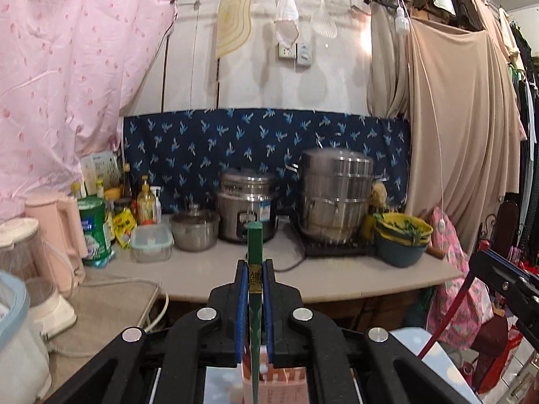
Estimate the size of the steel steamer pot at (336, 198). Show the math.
Actual size ≈ 33.5 cm
Edge pixels: (330, 148), (330, 243)
Apparent size = 243 - 148 = 95 px
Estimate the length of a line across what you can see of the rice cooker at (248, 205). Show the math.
Actual size ≈ 21.1 cm
Edge pixels: (217, 208), (273, 204)
Apparent size = √((273 - 217)² + (208 - 204)²) = 56 px
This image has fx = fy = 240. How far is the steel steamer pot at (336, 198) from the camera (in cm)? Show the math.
Distance from the camera = focal length × actual size / apparent size = 240 × 33.5 / 95 = 84.6 cm
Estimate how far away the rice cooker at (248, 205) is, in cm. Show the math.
Distance from the camera = focal length × actual size / apparent size = 240 × 21.1 / 56 = 90.4 cm
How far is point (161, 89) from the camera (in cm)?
109.8
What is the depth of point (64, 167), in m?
0.645
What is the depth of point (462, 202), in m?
1.011
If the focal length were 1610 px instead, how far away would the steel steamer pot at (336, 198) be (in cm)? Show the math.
Distance from the camera = focal length × actual size / apparent size = 1610 × 33.5 / 95 = 567.7 cm
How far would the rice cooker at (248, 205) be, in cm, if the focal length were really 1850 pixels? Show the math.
Distance from the camera = focal length × actual size / apparent size = 1850 × 21.1 / 56 = 697.1 cm
